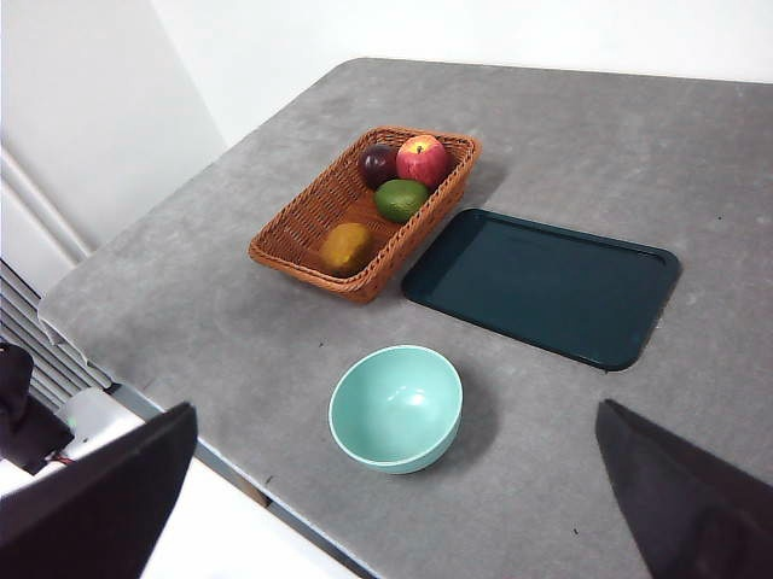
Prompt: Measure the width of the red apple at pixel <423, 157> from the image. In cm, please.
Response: Maybe 6.8 cm.

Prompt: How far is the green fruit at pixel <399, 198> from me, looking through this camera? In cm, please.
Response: 67.2 cm.

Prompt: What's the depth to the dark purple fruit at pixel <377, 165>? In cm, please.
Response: 72.5 cm, roughly.

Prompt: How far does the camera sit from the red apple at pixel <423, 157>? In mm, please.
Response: Approximately 686 mm.

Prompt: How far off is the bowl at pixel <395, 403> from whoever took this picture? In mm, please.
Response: Looks like 523 mm.

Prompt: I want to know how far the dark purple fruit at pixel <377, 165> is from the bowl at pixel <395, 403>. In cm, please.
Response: 34.2 cm

